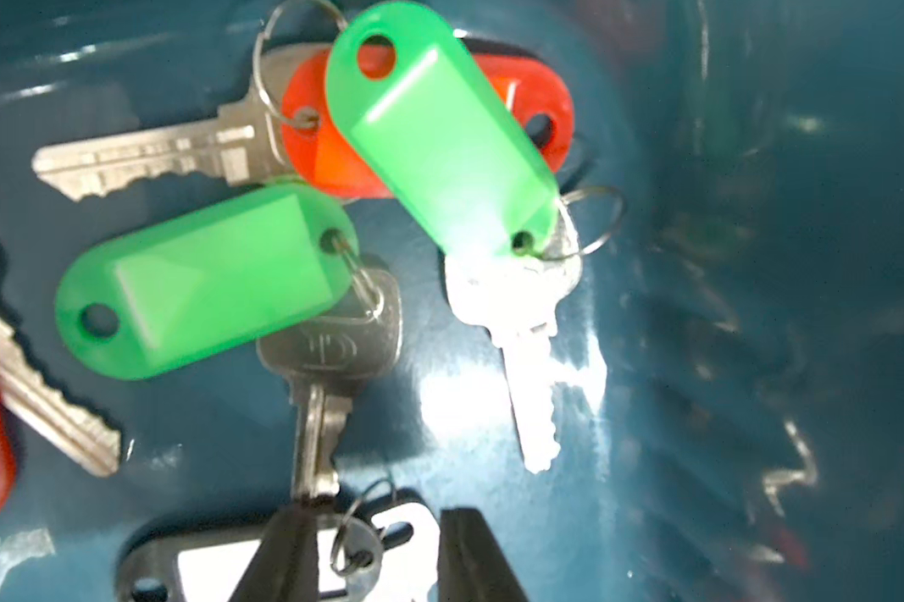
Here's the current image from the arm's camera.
Give an estimate of the overall length of the green-tagged key at pixel [219, 277].
49 millimeters

How wide is the green-tagged key at pixel [219, 277] where the fingers would close on it?
22 millimeters

